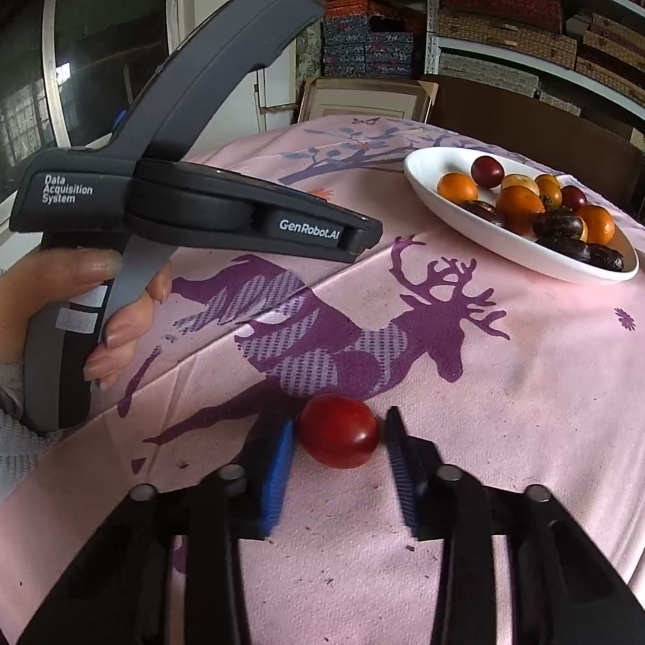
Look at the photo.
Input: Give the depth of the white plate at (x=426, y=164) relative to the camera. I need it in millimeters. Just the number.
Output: 282
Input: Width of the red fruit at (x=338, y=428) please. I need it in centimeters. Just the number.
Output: 3.2
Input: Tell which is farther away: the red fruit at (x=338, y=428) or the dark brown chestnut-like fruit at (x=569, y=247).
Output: dark brown chestnut-like fruit
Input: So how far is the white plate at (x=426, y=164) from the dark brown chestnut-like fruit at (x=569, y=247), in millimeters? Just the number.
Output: 187
